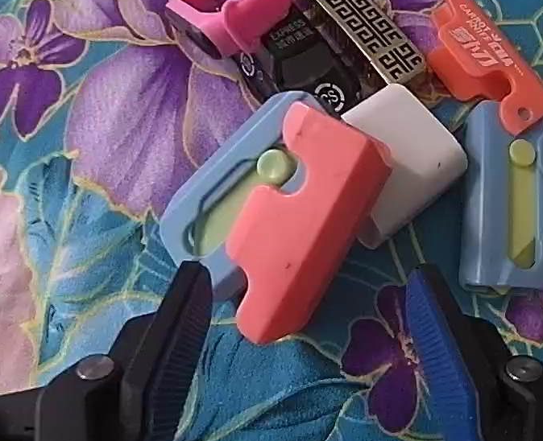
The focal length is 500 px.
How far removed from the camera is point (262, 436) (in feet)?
0.507

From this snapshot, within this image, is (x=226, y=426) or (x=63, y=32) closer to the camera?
(x=226, y=426)

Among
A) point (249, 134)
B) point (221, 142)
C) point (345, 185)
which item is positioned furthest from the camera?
point (221, 142)

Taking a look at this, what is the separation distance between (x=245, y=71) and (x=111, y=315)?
0.107 m

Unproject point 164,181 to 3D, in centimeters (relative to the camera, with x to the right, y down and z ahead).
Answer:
(-4.0, -1.4, 18.3)

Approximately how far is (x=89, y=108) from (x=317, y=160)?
108mm

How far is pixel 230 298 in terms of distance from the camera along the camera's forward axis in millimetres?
161

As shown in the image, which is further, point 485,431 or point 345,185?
point 345,185

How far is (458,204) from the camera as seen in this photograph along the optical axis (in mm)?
175

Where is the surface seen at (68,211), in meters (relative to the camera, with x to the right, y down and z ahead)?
(-0.078, -0.002, 0.180)

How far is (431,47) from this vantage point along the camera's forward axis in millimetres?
196

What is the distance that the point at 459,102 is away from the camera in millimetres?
186

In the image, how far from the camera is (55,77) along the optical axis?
0.199m

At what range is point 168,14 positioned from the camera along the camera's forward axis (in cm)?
19.0

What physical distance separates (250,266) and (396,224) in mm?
50

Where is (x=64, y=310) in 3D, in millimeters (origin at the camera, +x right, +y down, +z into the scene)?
(-76, 35, 169)

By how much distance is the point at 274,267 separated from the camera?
0.484 ft

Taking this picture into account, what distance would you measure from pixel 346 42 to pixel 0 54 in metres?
0.163

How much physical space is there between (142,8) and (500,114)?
163 mm

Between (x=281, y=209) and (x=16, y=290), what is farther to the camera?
(x=16, y=290)

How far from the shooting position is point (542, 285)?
0.489 ft

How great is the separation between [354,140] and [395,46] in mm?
68

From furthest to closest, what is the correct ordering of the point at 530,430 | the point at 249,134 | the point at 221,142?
the point at 221,142, the point at 249,134, the point at 530,430
